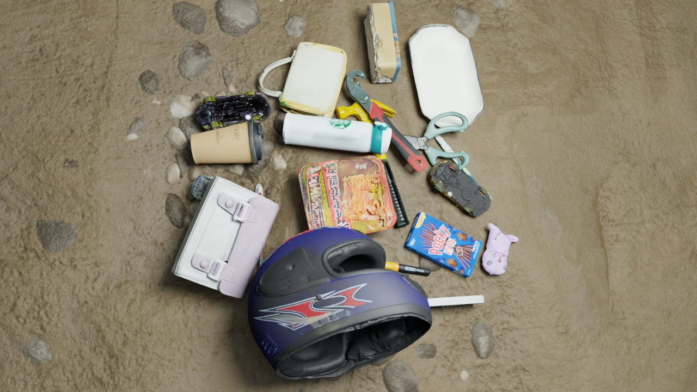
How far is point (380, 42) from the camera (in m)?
1.111
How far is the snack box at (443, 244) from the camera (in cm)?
109.2
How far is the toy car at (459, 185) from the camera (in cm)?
111.7
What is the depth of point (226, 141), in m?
0.972
